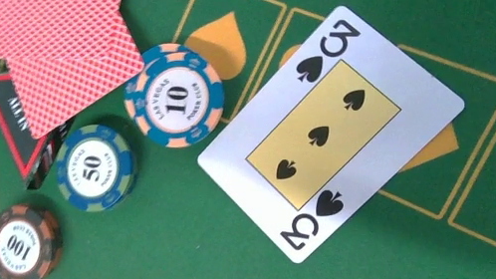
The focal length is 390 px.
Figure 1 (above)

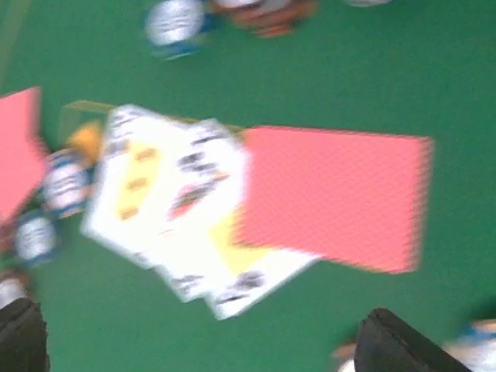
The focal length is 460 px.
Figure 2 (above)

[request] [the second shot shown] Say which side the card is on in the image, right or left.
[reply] Left.
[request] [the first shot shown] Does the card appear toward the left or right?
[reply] Right.
